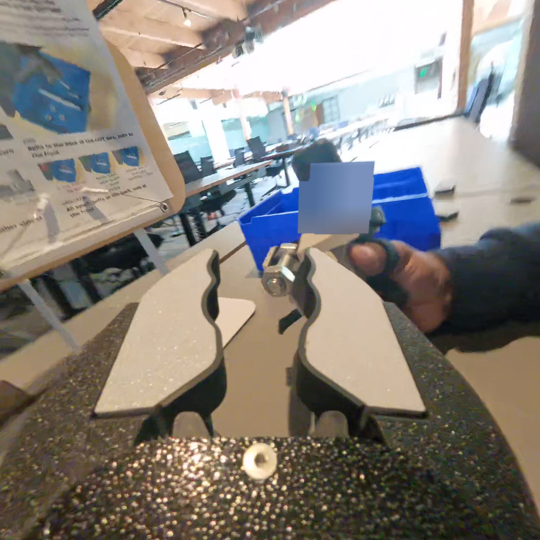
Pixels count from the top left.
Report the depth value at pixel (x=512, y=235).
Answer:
Depth: 248 millimetres.
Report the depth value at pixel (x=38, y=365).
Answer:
Depth: 373 millimetres.
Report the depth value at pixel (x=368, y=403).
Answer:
Depth: 62 millimetres.
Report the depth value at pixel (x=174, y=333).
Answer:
Depth: 79 millimetres.
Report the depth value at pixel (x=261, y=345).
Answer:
Depth: 313 millimetres.
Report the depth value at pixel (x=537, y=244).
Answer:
Depth: 239 millimetres.
